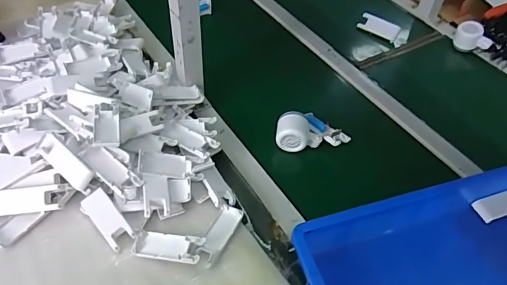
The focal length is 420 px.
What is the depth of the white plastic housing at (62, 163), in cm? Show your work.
Endpoints: (42, 139), (88, 185)
Physical size ≈ 10.2 cm
Apparent size = √((88 − 42)² + (185 − 139)²) = 65 px
Depth = focal length × physical size / apparent size = 420 × 10.2 / 65 = 65.9 cm
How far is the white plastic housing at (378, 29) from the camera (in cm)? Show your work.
Endpoints: (362, 16), (399, 33)
Physical size ≈ 10.4 cm
Apparent size = √((399 − 362)² + (33 − 16)²) = 41 px
Depth = focal length × physical size / apparent size = 420 × 10.4 / 41 = 106.5 cm
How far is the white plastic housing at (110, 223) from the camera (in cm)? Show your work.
Endpoints: (80, 202), (119, 250)
Physical size ≈ 9.4 cm
Apparent size = √((119 − 80)² + (250 − 202)²) = 62 px
Depth = focal length × physical size / apparent size = 420 × 9.4 / 62 = 63.7 cm
